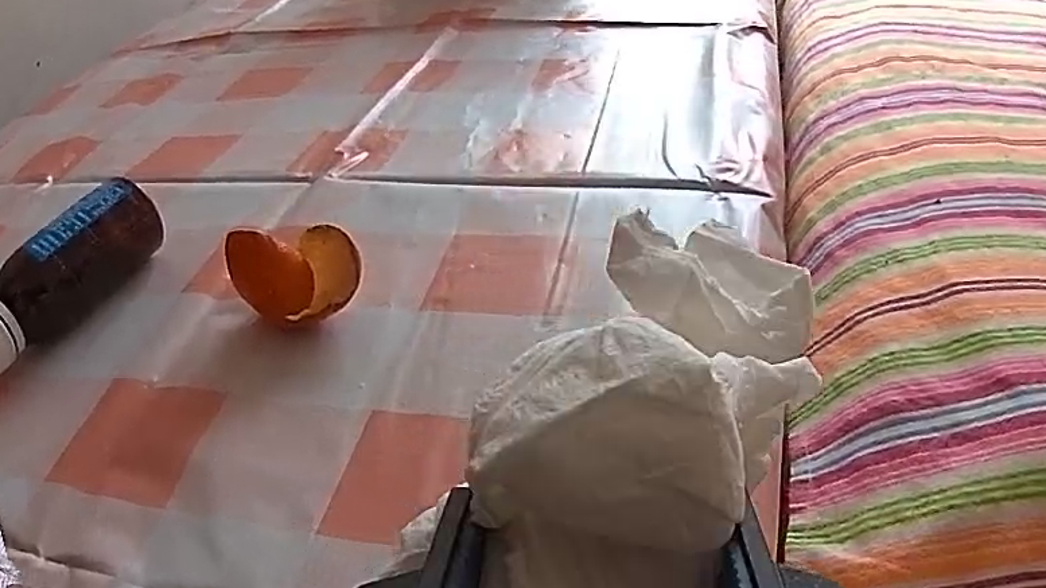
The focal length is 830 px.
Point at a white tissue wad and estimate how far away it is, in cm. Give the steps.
Location: (621, 447)
Edges: (476, 405), (725, 541)
Apparent size = √((725 - 476)² + (541 - 405)²) = 284 px
Real size ≈ 3.7 cm
Distance = focal length × real size / apparent size = 830 × 3.7 / 284 = 10.8 cm
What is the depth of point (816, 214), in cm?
42.2
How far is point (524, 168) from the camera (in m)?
0.409
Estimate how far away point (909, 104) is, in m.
0.468
